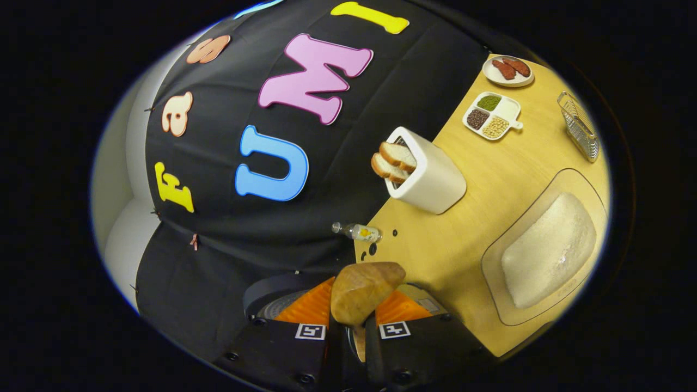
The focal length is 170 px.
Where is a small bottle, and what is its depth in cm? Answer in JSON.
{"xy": [359, 232], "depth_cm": 60.5}
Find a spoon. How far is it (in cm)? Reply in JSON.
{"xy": [364, 292], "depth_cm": 8.2}
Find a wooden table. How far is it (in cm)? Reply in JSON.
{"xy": [463, 229], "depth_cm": 34.0}
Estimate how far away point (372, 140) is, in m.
0.593
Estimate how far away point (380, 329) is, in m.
0.060
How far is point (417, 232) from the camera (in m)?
0.492
